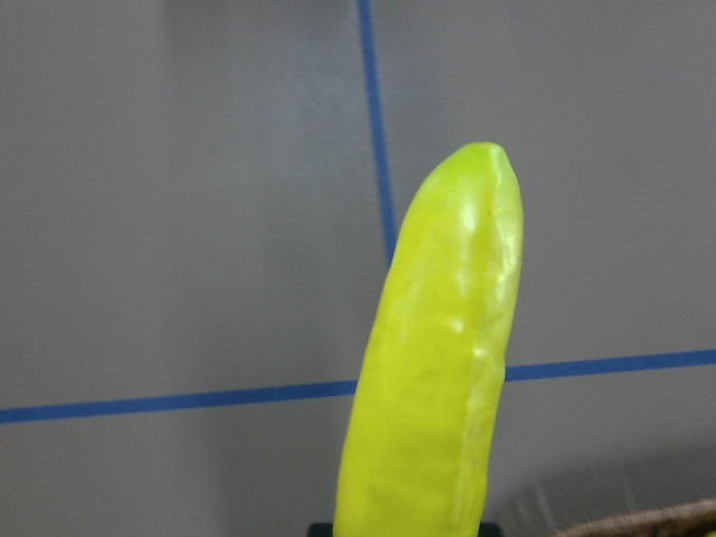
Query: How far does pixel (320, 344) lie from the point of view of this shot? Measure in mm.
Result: The depth is 382 millimeters.
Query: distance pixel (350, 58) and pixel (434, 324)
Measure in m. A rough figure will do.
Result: About 0.34 meters.
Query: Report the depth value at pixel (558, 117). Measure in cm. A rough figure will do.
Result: Close to 41 centimeters.
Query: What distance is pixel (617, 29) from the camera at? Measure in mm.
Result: Maybe 420 millimeters.
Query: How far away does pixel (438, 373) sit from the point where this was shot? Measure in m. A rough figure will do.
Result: 0.13 meters from the camera.
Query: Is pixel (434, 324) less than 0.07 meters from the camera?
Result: no
